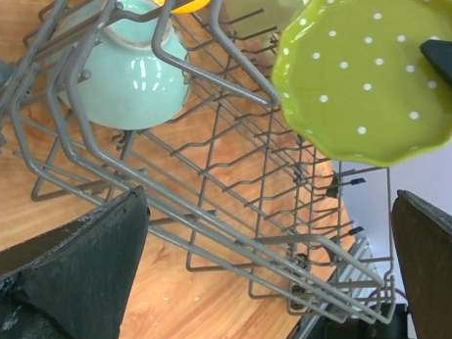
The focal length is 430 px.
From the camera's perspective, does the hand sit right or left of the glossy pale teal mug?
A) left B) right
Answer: B
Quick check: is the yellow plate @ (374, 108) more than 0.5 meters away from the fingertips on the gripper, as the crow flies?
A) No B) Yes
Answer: A
